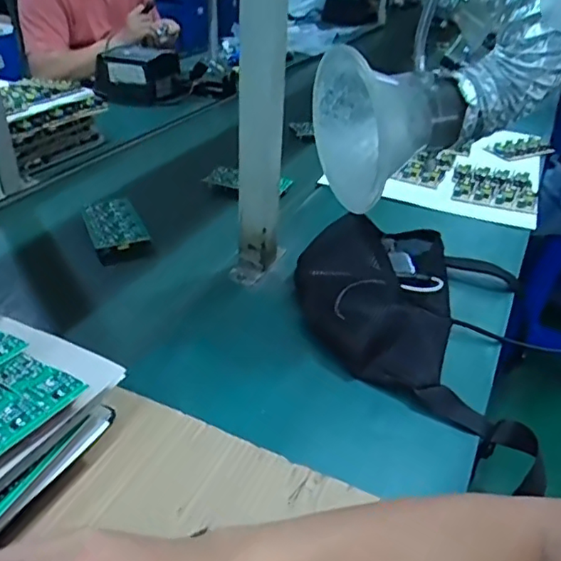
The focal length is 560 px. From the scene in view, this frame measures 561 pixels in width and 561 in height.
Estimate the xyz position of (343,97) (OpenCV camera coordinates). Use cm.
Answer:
(7.3, -21.4, 65.4)

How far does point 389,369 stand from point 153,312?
292 mm

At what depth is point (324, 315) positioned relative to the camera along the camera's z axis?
0.61 m

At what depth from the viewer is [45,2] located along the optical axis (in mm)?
1548

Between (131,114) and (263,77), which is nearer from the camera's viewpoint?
(263,77)

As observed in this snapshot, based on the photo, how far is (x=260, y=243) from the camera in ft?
2.31

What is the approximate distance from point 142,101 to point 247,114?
0.76 meters

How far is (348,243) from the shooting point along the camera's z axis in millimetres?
683

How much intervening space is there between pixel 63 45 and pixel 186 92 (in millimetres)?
514

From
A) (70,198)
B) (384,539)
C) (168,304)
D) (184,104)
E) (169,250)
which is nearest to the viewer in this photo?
(384,539)

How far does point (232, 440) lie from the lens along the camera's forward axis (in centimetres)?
49.8

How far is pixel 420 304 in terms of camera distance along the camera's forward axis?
0.63 m

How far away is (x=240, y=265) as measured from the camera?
0.73 meters

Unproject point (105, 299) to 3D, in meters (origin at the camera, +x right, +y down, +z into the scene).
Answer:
(-0.213, 0.023, 0.682)

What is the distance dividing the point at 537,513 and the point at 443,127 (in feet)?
1.27

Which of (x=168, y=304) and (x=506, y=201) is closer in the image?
(x=168, y=304)

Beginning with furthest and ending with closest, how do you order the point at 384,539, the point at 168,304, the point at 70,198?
the point at 70,198 > the point at 168,304 > the point at 384,539

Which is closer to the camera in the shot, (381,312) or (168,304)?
(381,312)

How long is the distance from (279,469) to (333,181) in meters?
0.36

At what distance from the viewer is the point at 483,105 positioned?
0.59 meters

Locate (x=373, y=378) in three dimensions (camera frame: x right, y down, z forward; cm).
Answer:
(9.5, 10.0, 57.2)

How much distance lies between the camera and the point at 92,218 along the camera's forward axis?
808 millimetres

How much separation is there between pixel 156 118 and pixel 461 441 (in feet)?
3.48
